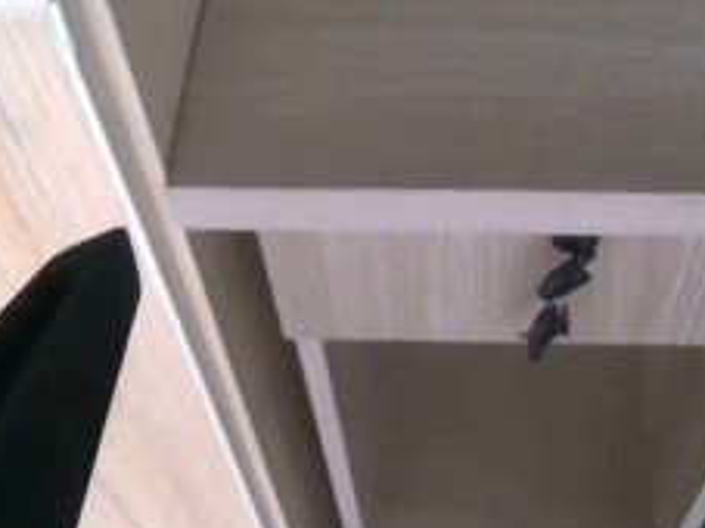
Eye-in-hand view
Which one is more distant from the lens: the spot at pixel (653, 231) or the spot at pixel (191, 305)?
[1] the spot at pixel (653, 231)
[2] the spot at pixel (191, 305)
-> 2
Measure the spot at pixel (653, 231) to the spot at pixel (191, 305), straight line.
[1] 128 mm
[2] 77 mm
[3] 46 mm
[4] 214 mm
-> 4
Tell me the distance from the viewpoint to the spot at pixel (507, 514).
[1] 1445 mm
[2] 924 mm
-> 2
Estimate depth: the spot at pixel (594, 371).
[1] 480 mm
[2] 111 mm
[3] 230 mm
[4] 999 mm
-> 4
